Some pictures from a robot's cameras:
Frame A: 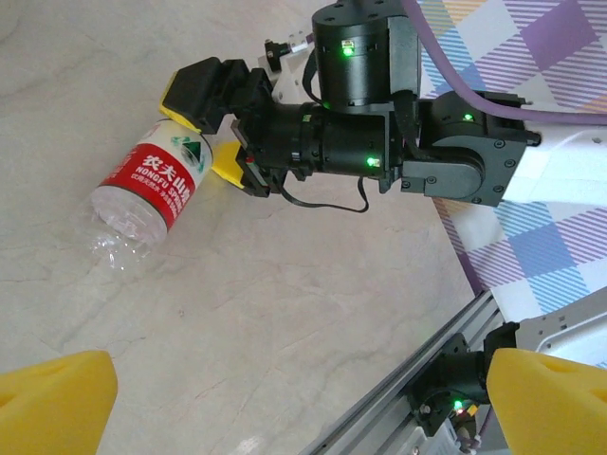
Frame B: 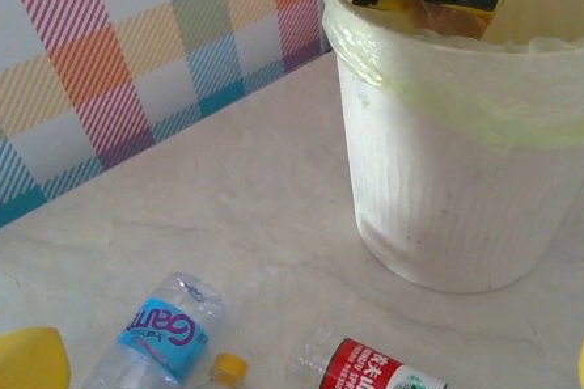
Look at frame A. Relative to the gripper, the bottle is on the left.
